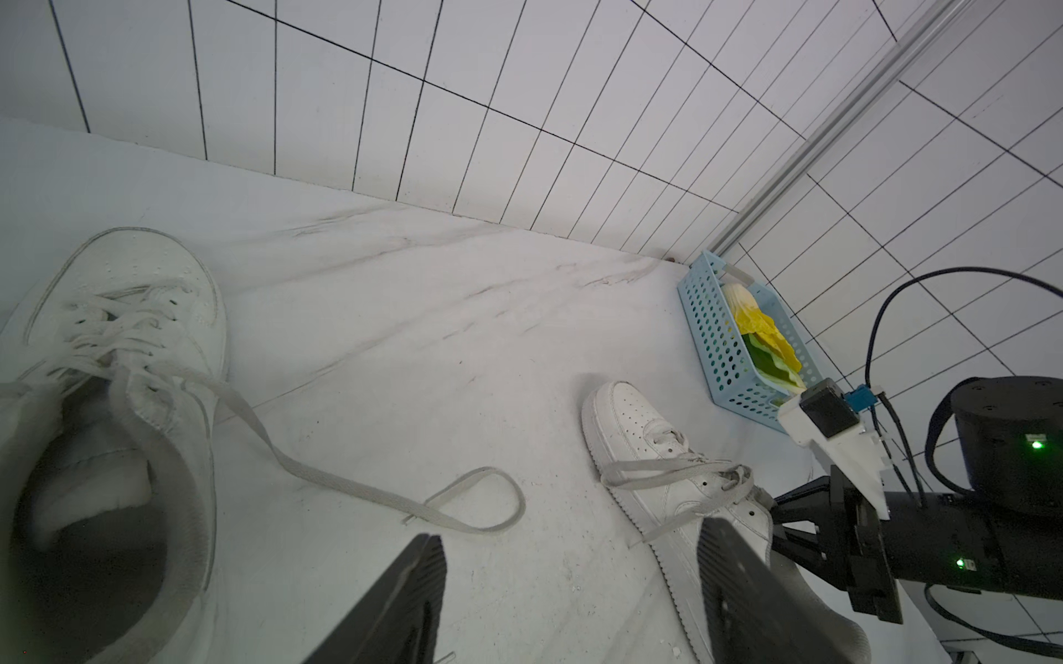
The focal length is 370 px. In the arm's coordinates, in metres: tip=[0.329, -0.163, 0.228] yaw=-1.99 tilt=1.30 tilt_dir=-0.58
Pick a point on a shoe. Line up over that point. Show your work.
Shoe: at (670, 487)
Going straight down, the gripper lands at: (378, 651)
Offset right in the image ≈ 0.200 m
Offset up in the image ≈ 0.111 m
Image right, in the arm's axes = (cos(yaw), sin(yaw)) = (cos(-1.99), sin(-1.99)) = (-0.407, -0.913)
Image up, in the arm's axes = (-sin(yaw), cos(yaw)) = (0.913, -0.407)
Move = offset right * image right + offset up * image up = 0.200 * (-0.407, -0.913) + 0.111 * (0.913, -0.407) = (0.020, -0.228) m
New position = tip + move = (0.329, -0.163) + (0.020, -0.228) = (0.349, -0.391) m
Distance to move = sqrt(0.020^2 + (-0.228)^2) = 0.229 m
Lined up to begin with (within 0.02 m)? 0.229 >= 0.02, so no
